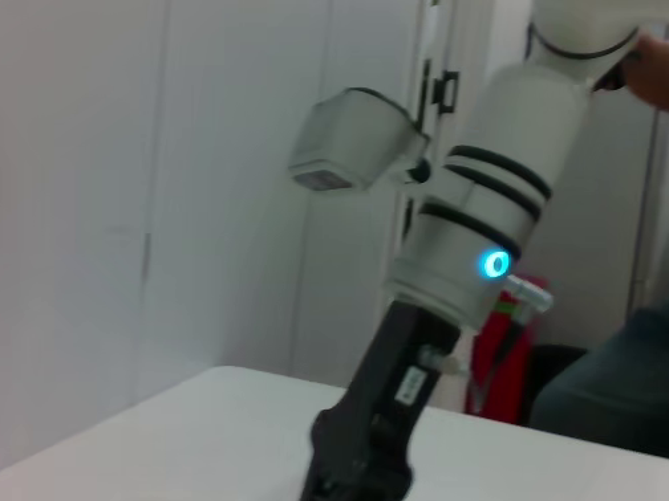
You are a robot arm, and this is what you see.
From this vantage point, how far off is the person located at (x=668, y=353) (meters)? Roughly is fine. Roughly 1.22 meters.
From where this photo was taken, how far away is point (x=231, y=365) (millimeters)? About 976 millimeters from the camera.
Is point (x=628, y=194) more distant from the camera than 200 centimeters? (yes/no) Yes
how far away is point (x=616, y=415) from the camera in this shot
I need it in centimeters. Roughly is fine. It's roughly 125 centimeters from the lens.
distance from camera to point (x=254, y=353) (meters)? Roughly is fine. The depth is 1.03 meters.
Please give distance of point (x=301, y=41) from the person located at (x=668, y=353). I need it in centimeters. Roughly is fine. Straight line: 70 centimeters.
